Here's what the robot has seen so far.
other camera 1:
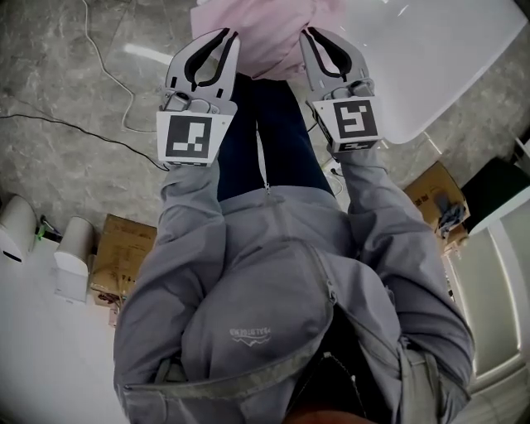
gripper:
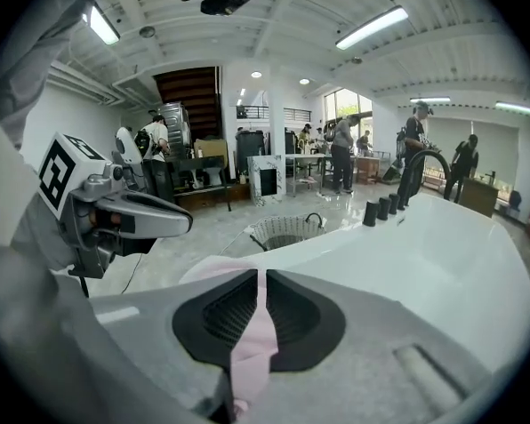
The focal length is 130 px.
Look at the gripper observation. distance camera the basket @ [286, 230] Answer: Approximately 0.91 m.
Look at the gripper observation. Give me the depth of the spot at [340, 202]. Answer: Approximately 2.19 m.
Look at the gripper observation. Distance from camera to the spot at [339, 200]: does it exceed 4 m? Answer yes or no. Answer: No.
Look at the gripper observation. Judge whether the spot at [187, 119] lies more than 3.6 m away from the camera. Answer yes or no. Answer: No.
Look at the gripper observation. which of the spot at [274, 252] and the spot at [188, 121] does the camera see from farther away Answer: The spot at [188, 121].
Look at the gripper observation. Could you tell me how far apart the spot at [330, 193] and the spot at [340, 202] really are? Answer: Approximately 0.53 m.
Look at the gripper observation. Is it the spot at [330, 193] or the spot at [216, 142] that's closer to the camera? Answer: The spot at [216, 142].
